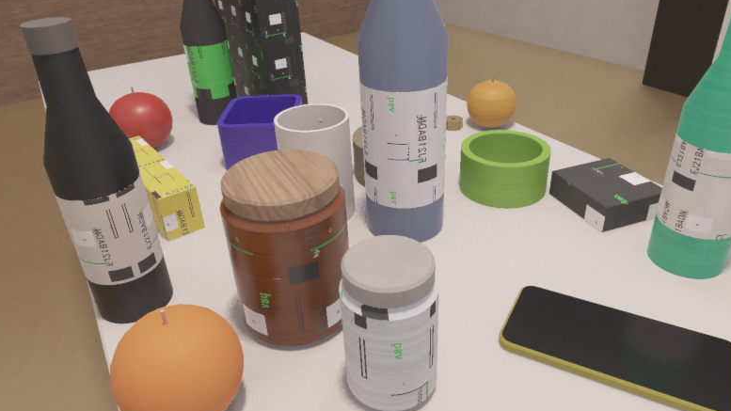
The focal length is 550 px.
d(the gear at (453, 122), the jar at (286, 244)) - 43.5 cm
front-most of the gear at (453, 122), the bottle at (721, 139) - the bottle
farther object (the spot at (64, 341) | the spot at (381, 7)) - the spot at (64, 341)
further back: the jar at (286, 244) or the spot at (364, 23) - the spot at (364, 23)
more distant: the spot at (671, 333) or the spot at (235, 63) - the spot at (235, 63)
